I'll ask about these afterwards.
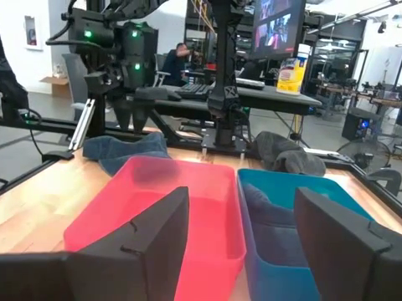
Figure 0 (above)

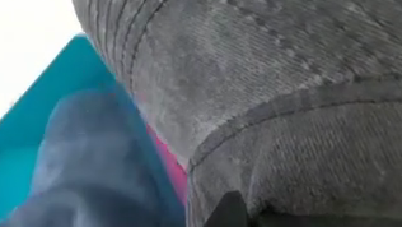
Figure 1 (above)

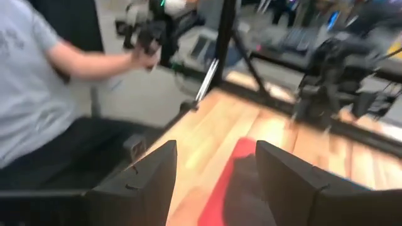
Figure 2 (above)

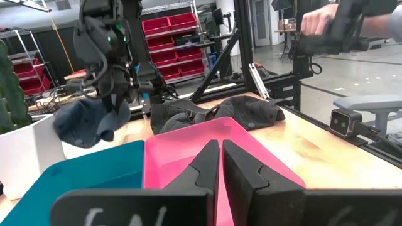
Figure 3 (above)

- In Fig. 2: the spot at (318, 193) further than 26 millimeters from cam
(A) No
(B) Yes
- B
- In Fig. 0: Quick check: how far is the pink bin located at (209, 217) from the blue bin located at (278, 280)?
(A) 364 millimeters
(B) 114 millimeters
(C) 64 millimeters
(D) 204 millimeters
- D
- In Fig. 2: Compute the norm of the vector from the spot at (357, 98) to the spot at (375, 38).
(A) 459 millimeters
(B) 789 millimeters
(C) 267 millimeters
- B
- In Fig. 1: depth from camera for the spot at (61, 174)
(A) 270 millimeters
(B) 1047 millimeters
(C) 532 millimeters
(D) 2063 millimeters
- A
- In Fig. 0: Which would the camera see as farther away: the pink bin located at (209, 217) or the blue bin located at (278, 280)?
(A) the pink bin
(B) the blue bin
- A
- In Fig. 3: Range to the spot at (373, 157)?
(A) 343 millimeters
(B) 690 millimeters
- A
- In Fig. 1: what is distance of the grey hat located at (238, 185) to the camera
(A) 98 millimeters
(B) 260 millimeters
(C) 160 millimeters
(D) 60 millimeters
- A
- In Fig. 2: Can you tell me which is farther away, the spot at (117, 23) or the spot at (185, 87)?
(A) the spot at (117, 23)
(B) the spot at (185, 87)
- B
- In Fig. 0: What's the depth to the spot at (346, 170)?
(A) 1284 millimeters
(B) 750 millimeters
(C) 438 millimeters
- B
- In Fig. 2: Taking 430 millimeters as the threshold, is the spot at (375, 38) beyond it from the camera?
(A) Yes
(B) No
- A
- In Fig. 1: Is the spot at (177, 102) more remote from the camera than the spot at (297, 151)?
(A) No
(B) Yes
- B
